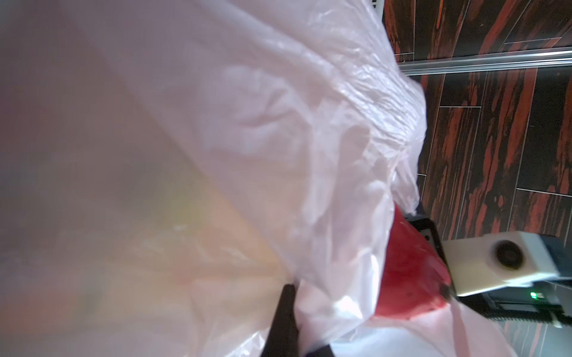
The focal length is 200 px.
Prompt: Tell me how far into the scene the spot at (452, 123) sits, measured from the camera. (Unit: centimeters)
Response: 66.6

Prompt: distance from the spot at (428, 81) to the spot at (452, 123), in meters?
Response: 0.166

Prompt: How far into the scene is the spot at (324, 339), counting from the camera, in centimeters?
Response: 6.4

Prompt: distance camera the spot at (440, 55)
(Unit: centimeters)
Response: 65.4

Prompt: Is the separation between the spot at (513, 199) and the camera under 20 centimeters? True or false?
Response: false

